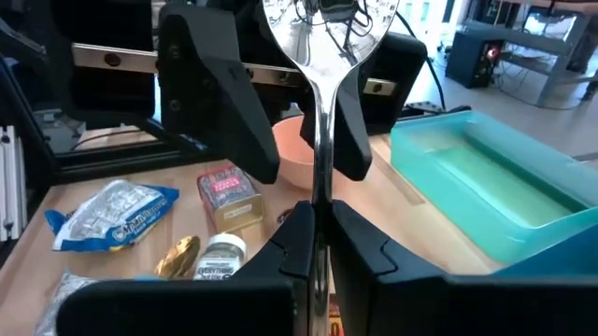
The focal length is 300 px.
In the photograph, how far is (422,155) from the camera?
0.447m

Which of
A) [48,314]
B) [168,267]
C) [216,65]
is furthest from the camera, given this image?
[168,267]

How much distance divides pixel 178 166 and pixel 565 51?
11.629 feet

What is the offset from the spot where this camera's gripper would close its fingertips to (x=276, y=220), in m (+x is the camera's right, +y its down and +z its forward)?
(-0.039, 0.054, 0.303)

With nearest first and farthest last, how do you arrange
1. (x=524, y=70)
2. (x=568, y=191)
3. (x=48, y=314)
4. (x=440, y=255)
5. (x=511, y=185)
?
(x=48, y=314)
(x=440, y=255)
(x=568, y=191)
(x=511, y=185)
(x=524, y=70)

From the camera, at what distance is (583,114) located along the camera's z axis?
8.736 feet

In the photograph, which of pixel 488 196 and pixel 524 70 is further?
pixel 524 70

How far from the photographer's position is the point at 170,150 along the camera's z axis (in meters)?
0.530

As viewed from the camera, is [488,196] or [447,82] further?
[447,82]

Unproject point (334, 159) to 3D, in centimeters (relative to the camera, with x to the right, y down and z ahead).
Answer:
(1.5, -0.3, 12.4)

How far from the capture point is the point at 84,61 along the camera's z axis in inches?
5.05

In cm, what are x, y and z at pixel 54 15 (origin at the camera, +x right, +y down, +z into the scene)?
(-9.4, -5.8, 11.6)

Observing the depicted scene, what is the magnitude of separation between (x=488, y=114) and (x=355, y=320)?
319.3 centimetres

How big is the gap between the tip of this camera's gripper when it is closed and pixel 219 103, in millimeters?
59

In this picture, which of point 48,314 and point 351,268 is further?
point 48,314

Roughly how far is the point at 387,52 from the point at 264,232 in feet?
0.934

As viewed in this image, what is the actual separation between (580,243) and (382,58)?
0.328 meters

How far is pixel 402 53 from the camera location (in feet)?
0.568

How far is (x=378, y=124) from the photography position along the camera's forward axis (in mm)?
202

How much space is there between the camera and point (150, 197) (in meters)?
0.408

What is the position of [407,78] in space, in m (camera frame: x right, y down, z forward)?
(0.066, -0.053, 0.184)

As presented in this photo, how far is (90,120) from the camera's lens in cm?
14.2

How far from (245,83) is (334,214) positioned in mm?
60

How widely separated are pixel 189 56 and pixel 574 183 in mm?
538

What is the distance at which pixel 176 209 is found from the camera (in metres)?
0.430

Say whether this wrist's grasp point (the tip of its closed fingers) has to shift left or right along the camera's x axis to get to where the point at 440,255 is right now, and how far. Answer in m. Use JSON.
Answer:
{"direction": "right", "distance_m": 0.160}

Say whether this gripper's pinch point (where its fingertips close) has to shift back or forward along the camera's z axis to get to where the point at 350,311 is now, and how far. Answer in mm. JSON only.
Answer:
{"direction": "back", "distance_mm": 33}
